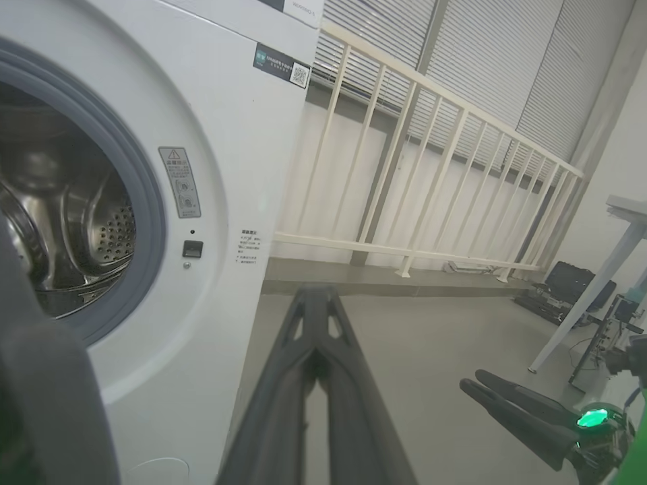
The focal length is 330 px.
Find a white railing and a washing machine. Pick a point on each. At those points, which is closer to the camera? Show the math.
White railing: at (485, 246), depth ≈ 220.5 cm
Washing machine: at (129, 98), depth ≈ 31.9 cm
Depths: 31.9 < 220.5
Closer to the camera: washing machine
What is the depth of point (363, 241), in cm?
176.4
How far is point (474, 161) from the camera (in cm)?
183.1
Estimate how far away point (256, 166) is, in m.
0.390
